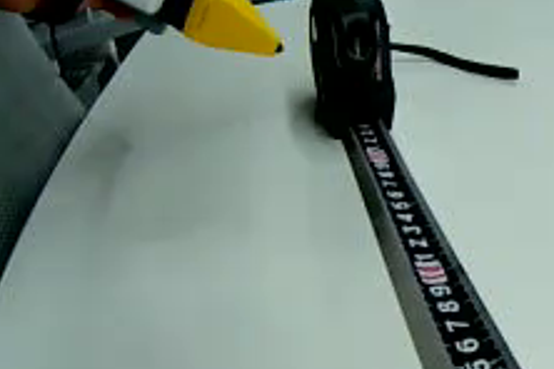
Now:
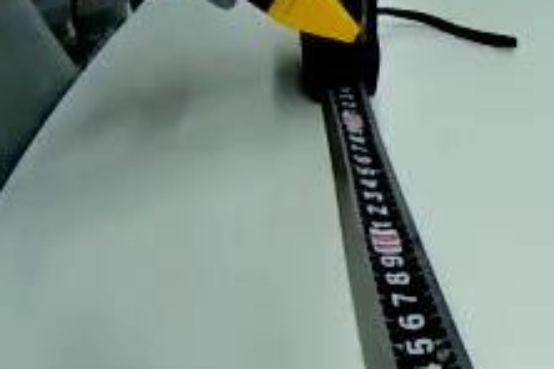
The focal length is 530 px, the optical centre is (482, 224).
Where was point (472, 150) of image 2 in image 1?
[489, 179]
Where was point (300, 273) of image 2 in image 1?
[343, 302]
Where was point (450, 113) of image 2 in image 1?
[463, 144]
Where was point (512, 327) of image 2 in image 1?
[549, 342]
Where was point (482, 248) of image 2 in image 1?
[511, 270]
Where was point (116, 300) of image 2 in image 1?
[158, 336]
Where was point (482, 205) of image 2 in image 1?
[506, 231]
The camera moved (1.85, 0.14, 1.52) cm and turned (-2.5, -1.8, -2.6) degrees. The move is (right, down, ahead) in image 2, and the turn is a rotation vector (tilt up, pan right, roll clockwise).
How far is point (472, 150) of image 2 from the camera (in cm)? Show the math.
In image 1: (489, 179)
Lens distortion: small
With the camera's turn undone = (489, 179) rotated by (2.5, 1.8, 2.6) degrees = (508, 156)
Parallax in x = 508 - 472 = 36 px
Pixels from centre = 508 - 482 = 26 px
Depth = (focal length × move right - pixels from centre × move ahead) / parallax = (530 × 1.85 - 26 × 1.52) / 36 = (980.5 - 39.52) / 36 = 940.98 / 36 = 26.1 cm
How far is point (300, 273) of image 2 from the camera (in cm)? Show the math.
In image 1: (343, 302)
Lens distortion: too large to triangulate
Depth ≈ 19.1 cm
